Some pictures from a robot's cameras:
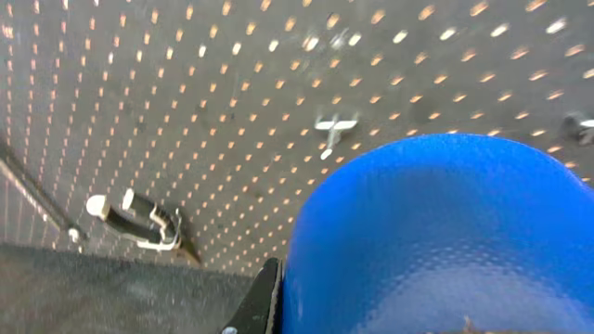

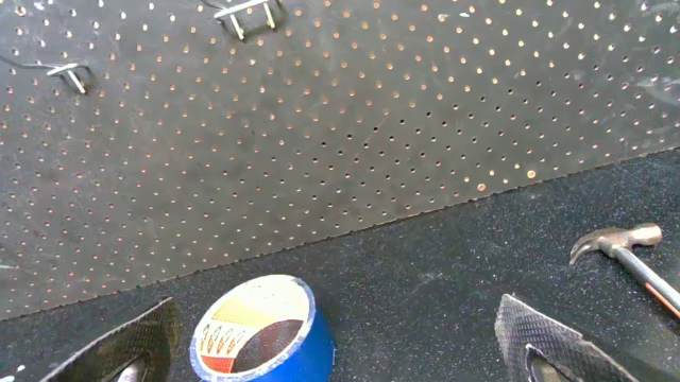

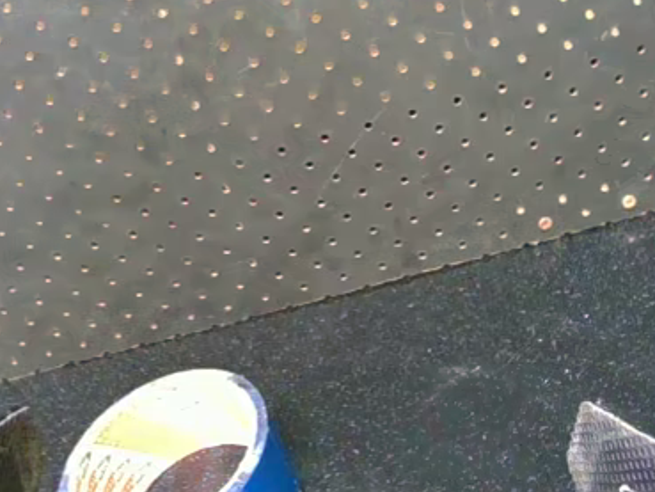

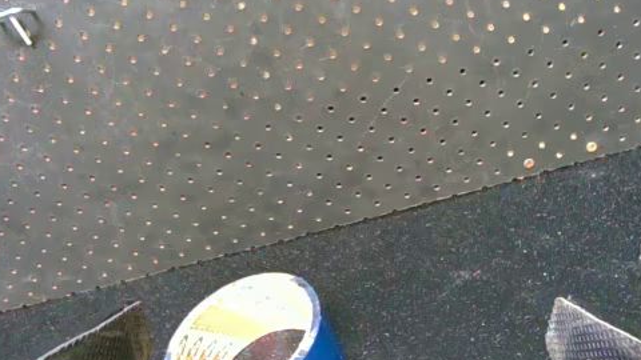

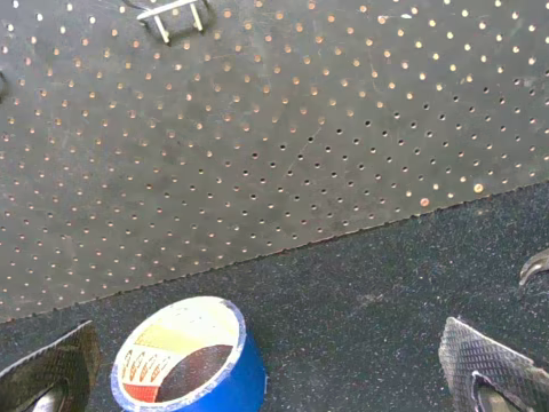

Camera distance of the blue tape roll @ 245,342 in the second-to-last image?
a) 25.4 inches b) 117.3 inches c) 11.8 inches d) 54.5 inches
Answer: c)
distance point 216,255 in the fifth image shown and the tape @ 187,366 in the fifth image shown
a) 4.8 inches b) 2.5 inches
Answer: a)
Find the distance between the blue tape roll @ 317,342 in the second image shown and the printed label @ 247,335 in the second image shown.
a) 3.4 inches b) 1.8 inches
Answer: a)
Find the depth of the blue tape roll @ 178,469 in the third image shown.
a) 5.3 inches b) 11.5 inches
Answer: b)
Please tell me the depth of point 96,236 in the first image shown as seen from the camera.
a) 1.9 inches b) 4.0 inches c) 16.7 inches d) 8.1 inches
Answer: c)
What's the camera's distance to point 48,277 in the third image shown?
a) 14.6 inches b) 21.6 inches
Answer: a)
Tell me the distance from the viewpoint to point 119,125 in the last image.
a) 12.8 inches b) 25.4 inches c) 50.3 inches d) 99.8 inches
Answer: a)
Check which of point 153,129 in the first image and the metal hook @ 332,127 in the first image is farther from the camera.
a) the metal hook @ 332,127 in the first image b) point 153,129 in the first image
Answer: b)
